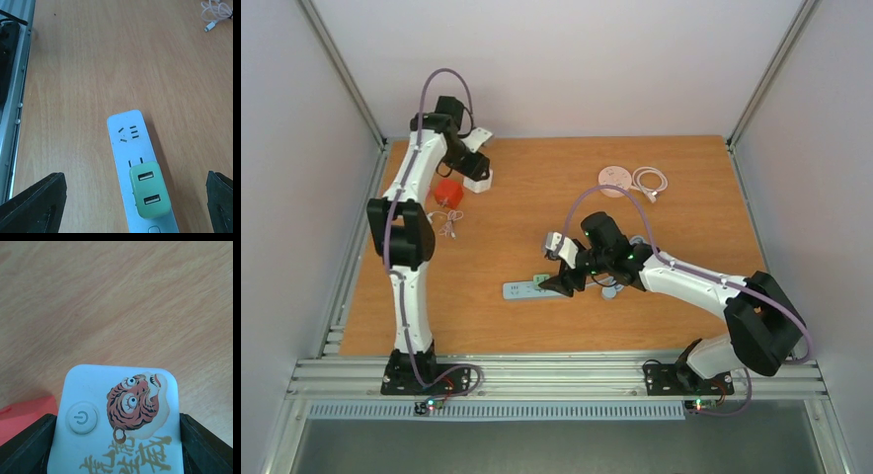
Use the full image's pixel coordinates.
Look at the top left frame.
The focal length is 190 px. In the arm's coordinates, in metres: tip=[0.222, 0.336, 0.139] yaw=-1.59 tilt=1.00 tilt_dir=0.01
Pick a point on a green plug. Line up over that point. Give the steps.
Green plug: pixel (148, 191)
Spot straight below the gripper: (139, 198)
Gap right in the image ≈ 0.008 m
Gap up in the image ≈ 0.005 m
Image right, in the arm's axes = (cos(yaw), sin(yaw)) = (cos(-1.59), sin(-1.59)) = (-0.019, -1.000)
Image up, in the arm's axes = (-sin(yaw), cos(yaw)) = (1.000, -0.019)
Move = gap right · image right + gap up · image up = 0.008 · (-0.019, -1.000) + 0.005 · (1.000, -0.019) = (0.005, -0.008) m
Goal = tip + move = (0.222, 0.336) + (0.005, -0.008) = (0.227, 0.328) m
Length of the move = √(0.005² + (-0.008)²) = 0.009 m
Already lined up (within 0.02 m)? 0.009 < 0.02, so yes
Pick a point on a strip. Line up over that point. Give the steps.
Strip: pixel (125, 127)
Spot straight below the gripper: (139, 198)
Gap right in the image ≈ -0.018 m
Gap up in the image ≈ 0.084 m
Image right, in the arm's axes = (cos(yaw), sin(yaw)) = (cos(-1.59), sin(-1.59)) = (-0.019, -1.000)
Image up, in the arm's axes = (-sin(yaw), cos(yaw)) = (1.000, -0.019)
Move = gap right · image right + gap up · image up = -0.018 · (-0.019, -1.000) + 0.084 · (1.000, -0.019) = (0.084, 0.016) m
Goal = tip + move = (0.222, 0.336) + (0.084, 0.016) = (0.306, 0.352) m
Length of the move = √(0.084² + 0.016²) = 0.086 m
Already lined up (within 0.02 m)? 0.086 ≥ 0.02, so no
